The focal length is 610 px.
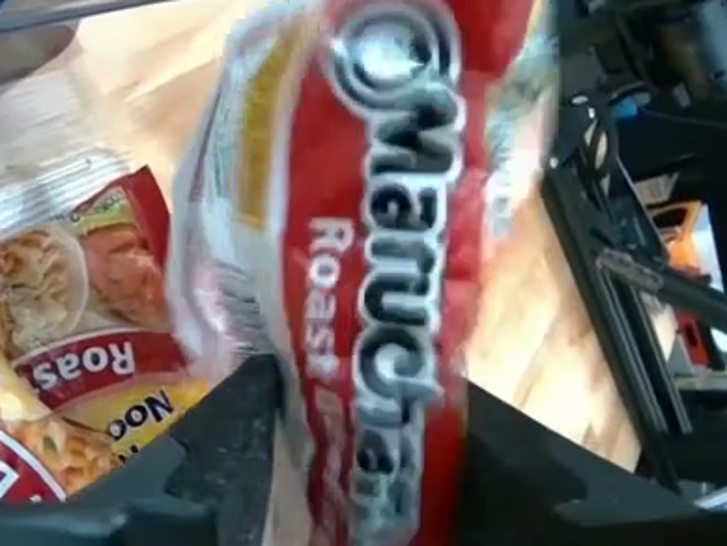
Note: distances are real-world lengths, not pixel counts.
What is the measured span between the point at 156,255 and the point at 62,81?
0.082 m

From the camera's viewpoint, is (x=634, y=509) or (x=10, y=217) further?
(x=10, y=217)

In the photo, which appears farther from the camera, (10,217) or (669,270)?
(669,270)

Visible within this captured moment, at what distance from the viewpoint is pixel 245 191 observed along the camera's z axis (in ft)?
0.262

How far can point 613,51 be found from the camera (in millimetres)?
430

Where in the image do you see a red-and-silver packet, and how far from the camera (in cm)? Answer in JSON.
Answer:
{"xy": [397, 247], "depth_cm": 7.1}

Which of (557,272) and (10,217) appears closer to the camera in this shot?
(10,217)

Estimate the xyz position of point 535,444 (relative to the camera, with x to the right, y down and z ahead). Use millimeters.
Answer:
(20, 20, 74)

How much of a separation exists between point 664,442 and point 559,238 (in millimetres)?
226

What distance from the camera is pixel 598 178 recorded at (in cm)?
52.0

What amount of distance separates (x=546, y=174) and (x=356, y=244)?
44.2 cm

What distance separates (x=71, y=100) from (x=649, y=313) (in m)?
0.536

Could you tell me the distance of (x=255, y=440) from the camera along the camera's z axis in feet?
0.253

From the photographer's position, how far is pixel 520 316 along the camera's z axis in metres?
0.450

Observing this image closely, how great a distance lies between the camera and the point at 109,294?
0.557ft

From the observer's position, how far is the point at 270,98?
74 mm

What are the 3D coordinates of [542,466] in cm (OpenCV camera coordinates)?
(1.9, 2.1, 6.9)

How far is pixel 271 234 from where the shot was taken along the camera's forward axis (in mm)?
76
